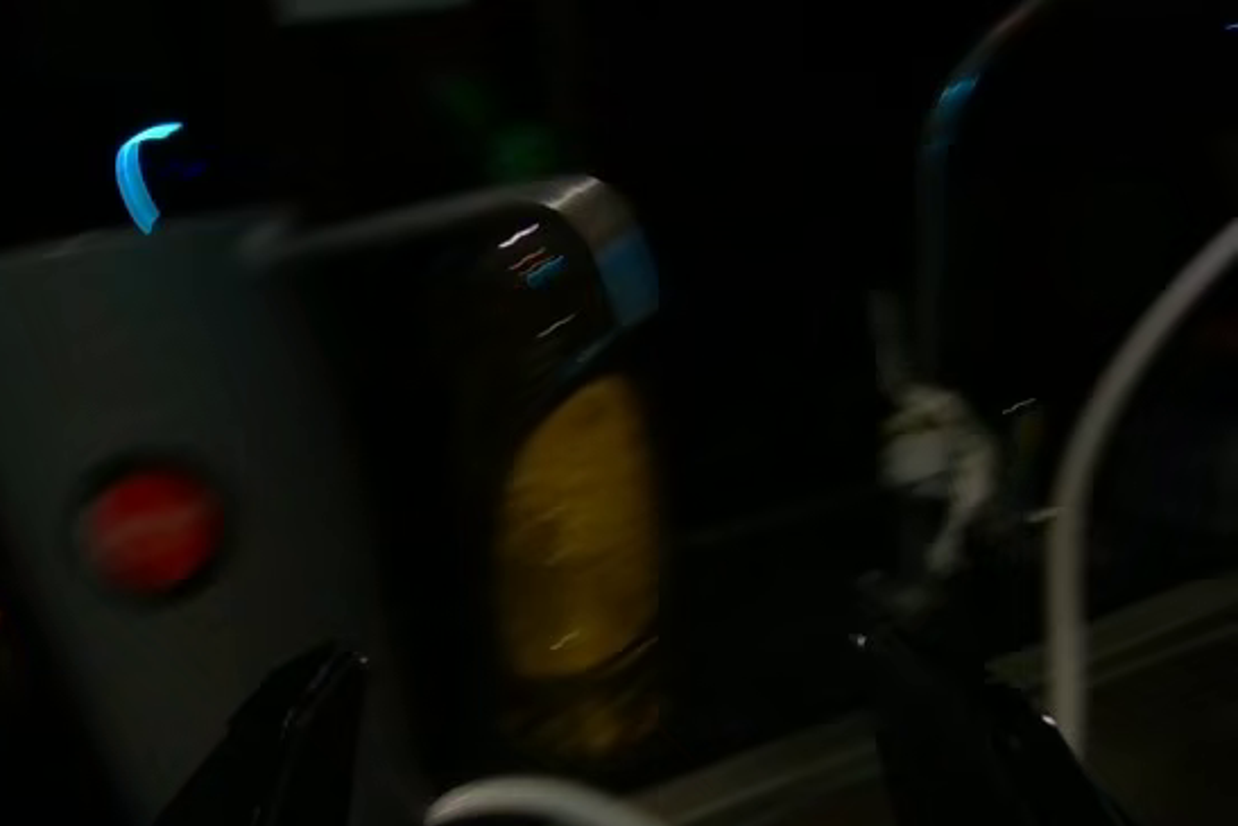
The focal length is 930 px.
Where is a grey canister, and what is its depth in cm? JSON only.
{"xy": [161, 544], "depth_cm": 26.3}
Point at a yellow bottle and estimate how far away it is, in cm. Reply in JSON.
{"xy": [569, 557], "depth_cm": 40.2}
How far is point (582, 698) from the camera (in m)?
0.420
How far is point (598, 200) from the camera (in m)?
0.233
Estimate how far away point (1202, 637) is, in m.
0.480
